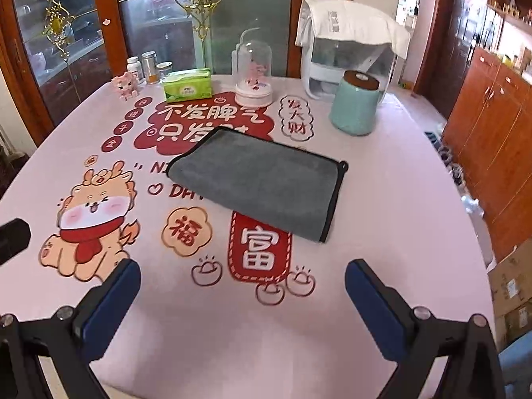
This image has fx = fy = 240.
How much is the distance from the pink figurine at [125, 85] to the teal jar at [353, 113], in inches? 26.4
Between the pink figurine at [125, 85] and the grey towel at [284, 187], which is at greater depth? pink figurine
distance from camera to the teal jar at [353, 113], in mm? 505
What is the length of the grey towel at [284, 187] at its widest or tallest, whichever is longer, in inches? 11.8
